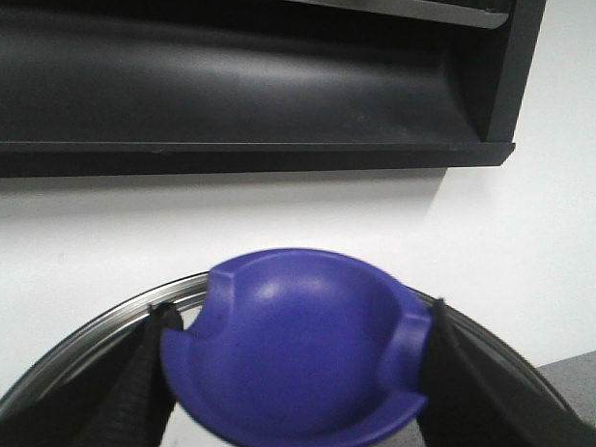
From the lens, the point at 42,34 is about 30 centimeters away.
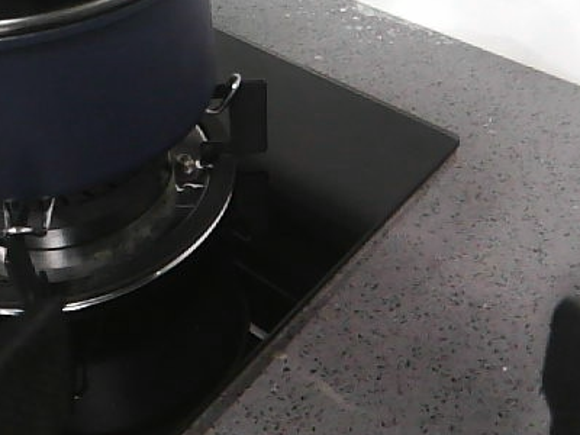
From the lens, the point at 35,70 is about 25 centimeters away.
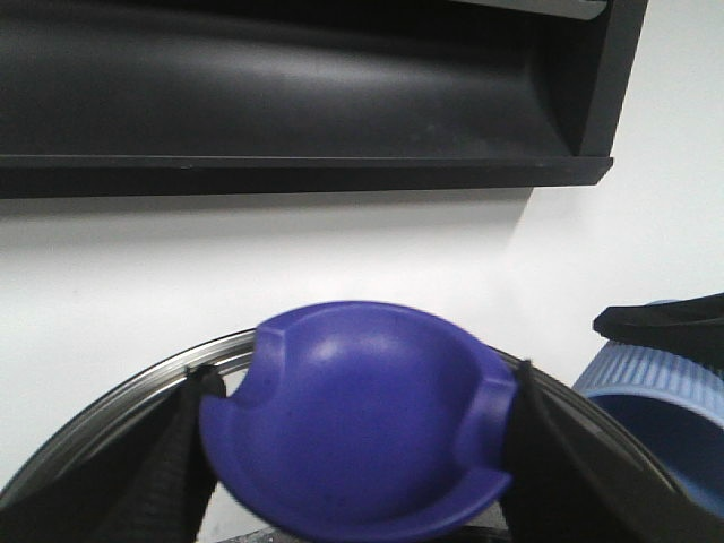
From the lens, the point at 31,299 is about 35 centimeters away.
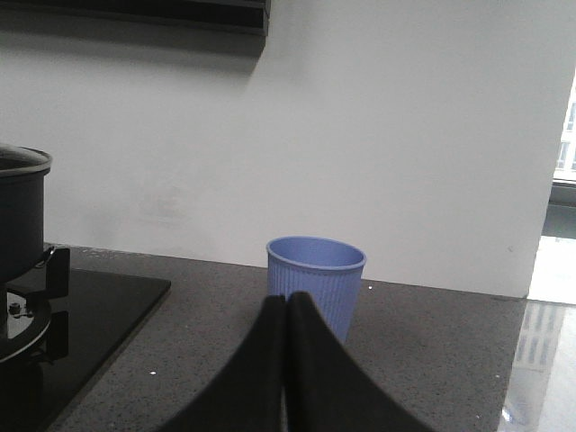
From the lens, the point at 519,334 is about 51 centimeters away.
